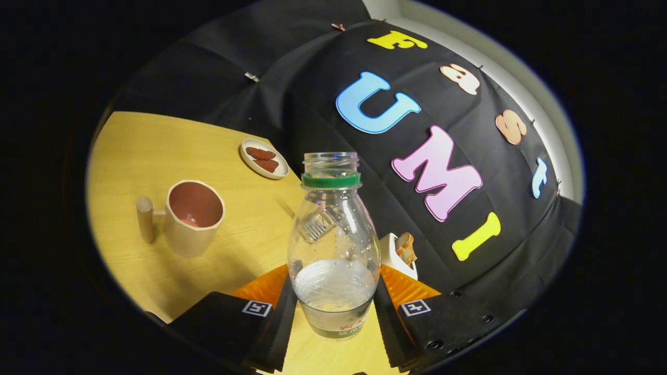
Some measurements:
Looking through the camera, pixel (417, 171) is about 23.3 in away.
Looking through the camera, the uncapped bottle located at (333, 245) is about 3.5 in away.
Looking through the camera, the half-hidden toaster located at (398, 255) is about 13.9 in away.
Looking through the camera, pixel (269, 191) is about 19.2 in away.
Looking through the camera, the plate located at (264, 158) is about 22.7 in away.
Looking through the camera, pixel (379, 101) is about 23.3 in away.
